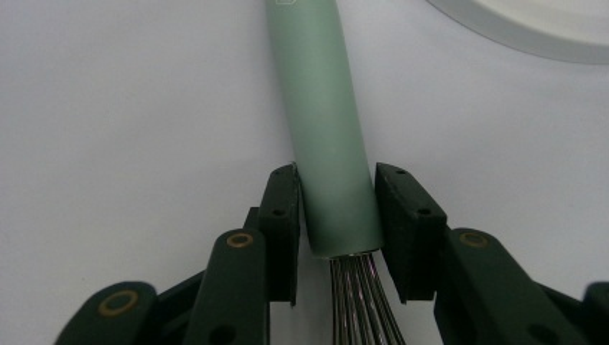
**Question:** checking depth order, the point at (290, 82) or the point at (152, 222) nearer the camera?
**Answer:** The point at (290, 82).

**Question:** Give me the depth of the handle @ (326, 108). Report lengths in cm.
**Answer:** 8.3 centimeters.

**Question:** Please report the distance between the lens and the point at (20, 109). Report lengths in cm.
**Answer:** 11.4 centimeters.

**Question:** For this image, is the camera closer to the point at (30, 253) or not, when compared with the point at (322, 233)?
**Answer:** No.

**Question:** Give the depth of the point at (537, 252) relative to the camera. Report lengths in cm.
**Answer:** 11.4 centimeters.

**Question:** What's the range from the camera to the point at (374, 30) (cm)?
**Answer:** 12.3 centimeters.

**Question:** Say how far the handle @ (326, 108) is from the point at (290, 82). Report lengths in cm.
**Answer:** 1.3 centimeters.

